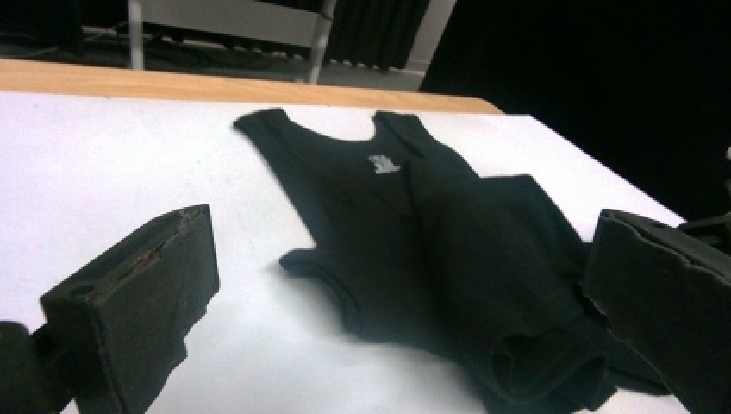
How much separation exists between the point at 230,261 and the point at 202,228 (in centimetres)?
13.1

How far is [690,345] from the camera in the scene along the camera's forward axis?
6.4cm

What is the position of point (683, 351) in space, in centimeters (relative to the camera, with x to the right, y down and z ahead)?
(5.6, 2.5, 6.5)

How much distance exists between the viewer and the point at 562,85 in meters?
1.115

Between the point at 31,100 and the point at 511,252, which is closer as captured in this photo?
the point at 511,252

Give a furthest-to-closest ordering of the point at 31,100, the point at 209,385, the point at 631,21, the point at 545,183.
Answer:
the point at 631,21, the point at 545,183, the point at 31,100, the point at 209,385

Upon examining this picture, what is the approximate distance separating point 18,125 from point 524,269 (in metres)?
0.321

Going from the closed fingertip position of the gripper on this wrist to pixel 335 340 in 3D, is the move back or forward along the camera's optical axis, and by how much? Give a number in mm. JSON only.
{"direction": "forward", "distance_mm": 76}

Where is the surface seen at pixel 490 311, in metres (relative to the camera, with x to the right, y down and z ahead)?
(0.062, 0.052, 0.185)

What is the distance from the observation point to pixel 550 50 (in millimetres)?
1142

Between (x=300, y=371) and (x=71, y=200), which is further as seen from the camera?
(x=71, y=200)

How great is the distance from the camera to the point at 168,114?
0.298 meters

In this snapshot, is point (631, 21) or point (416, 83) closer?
point (631, 21)

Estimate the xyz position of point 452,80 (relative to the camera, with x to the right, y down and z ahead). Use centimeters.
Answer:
(34.2, -50.0, 146.9)

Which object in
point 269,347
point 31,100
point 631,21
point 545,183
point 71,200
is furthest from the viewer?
point 631,21

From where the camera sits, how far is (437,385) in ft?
0.617

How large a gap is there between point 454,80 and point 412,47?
124.9cm

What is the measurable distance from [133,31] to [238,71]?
0.545 metres

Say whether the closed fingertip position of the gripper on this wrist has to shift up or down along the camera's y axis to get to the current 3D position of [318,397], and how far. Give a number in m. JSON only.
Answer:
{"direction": "down", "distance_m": 0.077}

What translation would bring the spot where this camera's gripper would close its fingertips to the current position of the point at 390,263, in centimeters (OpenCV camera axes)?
(0.6, 2.8, 12.7)

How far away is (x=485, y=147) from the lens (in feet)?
1.490

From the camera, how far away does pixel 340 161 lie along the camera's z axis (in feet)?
1.049

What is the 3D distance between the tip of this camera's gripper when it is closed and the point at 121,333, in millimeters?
74

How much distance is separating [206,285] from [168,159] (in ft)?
0.667

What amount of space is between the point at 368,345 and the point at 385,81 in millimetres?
2349

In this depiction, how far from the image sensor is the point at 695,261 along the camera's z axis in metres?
0.064

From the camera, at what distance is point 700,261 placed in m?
0.063
